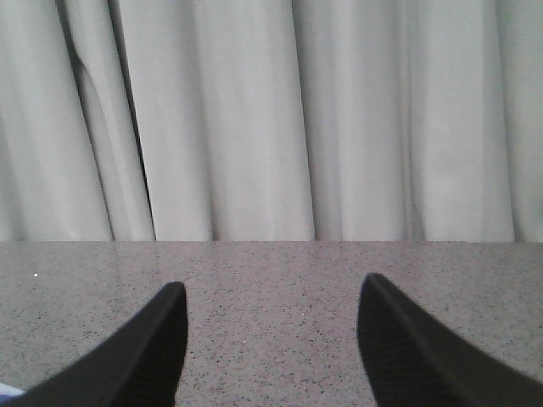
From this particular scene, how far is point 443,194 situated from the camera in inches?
23.81

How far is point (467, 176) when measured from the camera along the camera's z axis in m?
0.588

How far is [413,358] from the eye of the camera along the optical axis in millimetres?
78

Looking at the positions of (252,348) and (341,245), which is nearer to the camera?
(252,348)

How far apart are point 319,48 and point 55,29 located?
393 mm

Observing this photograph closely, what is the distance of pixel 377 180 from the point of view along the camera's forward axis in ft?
2.013

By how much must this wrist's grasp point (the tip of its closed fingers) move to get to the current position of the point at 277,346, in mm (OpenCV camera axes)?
(2, 116, 290)

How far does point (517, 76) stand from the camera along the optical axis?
0.541 m

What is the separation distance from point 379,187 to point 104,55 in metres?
0.452

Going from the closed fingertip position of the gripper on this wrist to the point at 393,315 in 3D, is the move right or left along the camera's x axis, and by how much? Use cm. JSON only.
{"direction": "right", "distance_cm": 2.5}

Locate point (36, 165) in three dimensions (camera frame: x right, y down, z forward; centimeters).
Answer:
(-39.7, -4.8, 69.7)

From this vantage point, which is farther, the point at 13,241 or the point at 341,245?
the point at 13,241

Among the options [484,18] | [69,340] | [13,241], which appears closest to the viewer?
[69,340]

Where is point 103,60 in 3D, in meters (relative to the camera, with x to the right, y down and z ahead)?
(-0.254, -0.199, 0.621)

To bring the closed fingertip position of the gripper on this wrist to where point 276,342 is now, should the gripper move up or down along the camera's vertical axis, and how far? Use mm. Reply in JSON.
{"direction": "down", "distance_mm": 114}

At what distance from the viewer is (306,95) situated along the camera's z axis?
0.614m

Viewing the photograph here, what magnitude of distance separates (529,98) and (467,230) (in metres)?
0.195

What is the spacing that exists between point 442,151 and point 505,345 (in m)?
0.282

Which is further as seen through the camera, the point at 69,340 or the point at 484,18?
the point at 484,18

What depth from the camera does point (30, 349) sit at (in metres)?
0.424

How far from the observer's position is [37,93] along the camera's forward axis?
636 mm

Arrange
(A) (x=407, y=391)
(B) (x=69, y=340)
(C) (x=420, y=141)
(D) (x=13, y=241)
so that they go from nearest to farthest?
(A) (x=407, y=391) < (B) (x=69, y=340) < (C) (x=420, y=141) < (D) (x=13, y=241)

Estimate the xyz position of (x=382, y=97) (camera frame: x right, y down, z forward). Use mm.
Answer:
(150, -135, 580)

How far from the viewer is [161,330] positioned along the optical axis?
8.8cm

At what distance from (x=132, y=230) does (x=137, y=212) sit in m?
0.035

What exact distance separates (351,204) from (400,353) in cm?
55.6

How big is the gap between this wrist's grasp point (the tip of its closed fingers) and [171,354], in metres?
0.033
